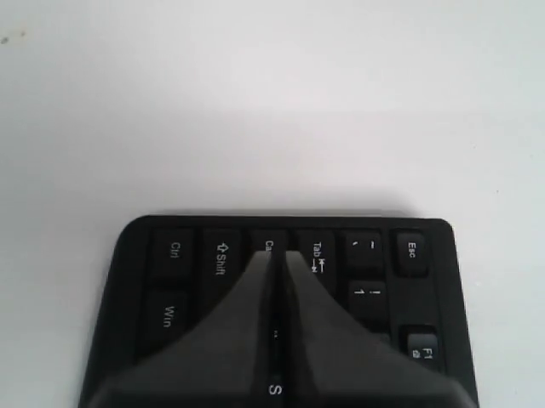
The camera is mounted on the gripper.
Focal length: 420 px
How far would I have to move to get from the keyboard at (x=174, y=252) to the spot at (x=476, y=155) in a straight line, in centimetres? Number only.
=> 15.2
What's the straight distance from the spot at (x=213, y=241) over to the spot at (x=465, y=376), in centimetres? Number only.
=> 10.5
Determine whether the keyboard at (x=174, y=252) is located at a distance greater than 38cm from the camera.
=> Nope.
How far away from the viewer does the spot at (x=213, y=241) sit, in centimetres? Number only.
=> 16.7
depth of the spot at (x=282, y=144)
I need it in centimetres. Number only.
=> 20.6
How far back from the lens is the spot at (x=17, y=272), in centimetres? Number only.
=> 17.7
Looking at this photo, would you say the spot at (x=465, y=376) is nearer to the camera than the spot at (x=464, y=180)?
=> Yep.
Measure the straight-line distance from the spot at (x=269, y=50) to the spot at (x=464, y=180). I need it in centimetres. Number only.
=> 11.9
